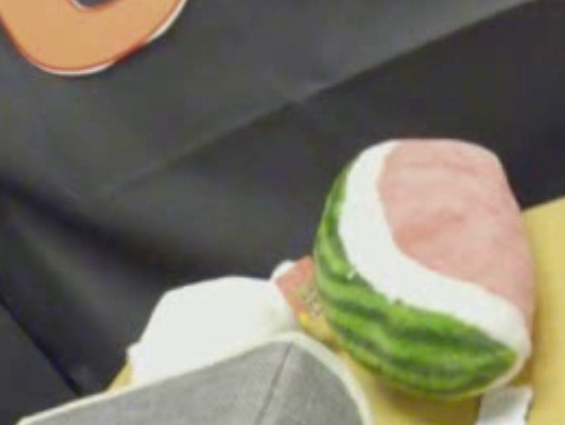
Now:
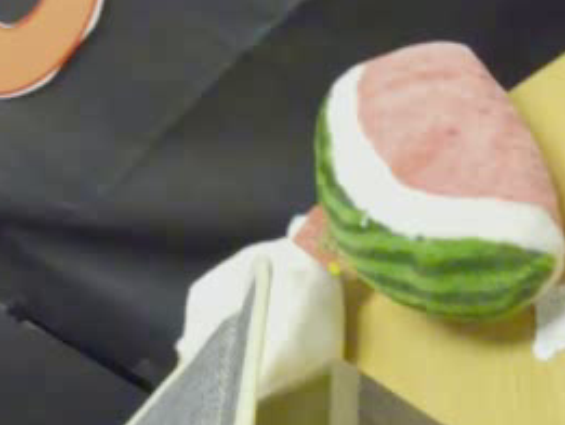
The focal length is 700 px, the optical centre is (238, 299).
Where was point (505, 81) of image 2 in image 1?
[519, 197]
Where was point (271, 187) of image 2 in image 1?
[268, 232]
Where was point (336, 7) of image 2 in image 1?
[387, 87]
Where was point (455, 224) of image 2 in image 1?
[436, 298]
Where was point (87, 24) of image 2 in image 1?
[155, 30]
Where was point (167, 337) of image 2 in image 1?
[118, 343]
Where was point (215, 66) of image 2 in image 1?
[259, 104]
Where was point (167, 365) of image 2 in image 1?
[108, 371]
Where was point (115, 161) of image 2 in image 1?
[130, 165]
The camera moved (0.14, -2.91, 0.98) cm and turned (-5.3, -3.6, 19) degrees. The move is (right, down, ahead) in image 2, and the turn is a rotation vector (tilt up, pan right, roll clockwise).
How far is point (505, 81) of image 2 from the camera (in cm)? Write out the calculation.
Match in image 1: (519, 197)
Lens distortion: too large to triangulate
Depth ≈ 68.1 cm
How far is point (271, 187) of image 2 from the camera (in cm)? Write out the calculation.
Match in image 1: (268, 232)
Lens distortion: too large to triangulate
Depth ≈ 83.7 cm
